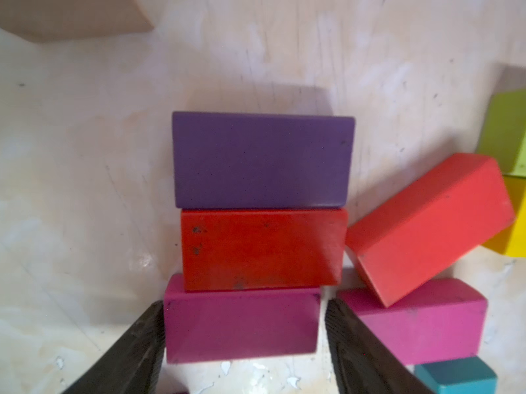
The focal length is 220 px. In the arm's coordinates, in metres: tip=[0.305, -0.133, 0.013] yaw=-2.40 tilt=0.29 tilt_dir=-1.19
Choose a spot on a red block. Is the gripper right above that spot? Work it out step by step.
Red block: pixel (262, 249)
Going straight down, the gripper lands at: (243, 313)
Error right in the image: about 0.006 m
Error up in the image: about 0.034 m
Image right, in the arm's axes = (cos(yaw), sin(yaw)) = (cos(-2.40), sin(-2.40)) = (-0.737, -0.675)
Image up, in the arm's axes = (-sin(yaw), cos(yaw)) = (0.675, -0.737)
Move = error right * image right + error up * image up = 0.006 * (-0.737, -0.675) + 0.034 * (0.675, -0.737) = (0.019, -0.029) m
Goal = tip + move = (0.305, -0.133) + (0.019, -0.029) = (0.324, -0.162) m
Length of the move = sqrt(0.019^2 + (-0.029)^2) = 0.035 m
Lined up (within 0.02 m)? 0.035 >= 0.02, so no
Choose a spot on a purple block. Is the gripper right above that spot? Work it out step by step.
Purple block: pixel (262, 160)
Going straight down, the gripper lands at: (243, 313)
Error right in the image: about 0.006 m
Error up in the image: about 0.063 m
Image right, in the arm's axes = (cos(yaw), sin(yaw)) = (cos(-2.40), sin(-2.40)) = (-0.737, -0.675)
Image up, in the arm's axes = (-sin(yaw), cos(yaw)) = (0.675, -0.737)
Move = error right * image right + error up * image up = 0.006 * (-0.737, -0.675) + 0.063 * (0.675, -0.737) = (0.038, -0.050) m
Goal = tip + move = (0.305, -0.133) + (0.038, -0.050) = (0.343, -0.183) m
Length of the move = sqrt(0.038^2 + (-0.050)^2) = 0.063 m
Lined up (within 0.02 m)? 0.063 >= 0.02, so no
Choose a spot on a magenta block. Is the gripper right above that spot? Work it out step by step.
Magenta block: pixel (240, 324)
Going straight down, the gripper lands at: (243, 313)
Error right in the image: about -0.002 m
Error up in the image: about 0.003 m
Image right, in the arm's axes = (cos(yaw), sin(yaw)) = (cos(-2.40), sin(-2.40)) = (-0.737, -0.675)
Image up, in the arm's axes = (-sin(yaw), cos(yaw)) = (0.675, -0.737)
Move = error right * image right + error up * image up = -0.002 * (-0.737, -0.675) + 0.003 * (0.675, -0.737) = (0.003, -0.001) m
Goal = tip + move = (0.305, -0.133) + (0.003, -0.001) = (0.308, -0.134) m
Length of the move = sqrt(0.003^2 + (-0.001)^2) = 0.003 m
Lined up (within 0.02 m)? 0.003 < 0.02, so yes
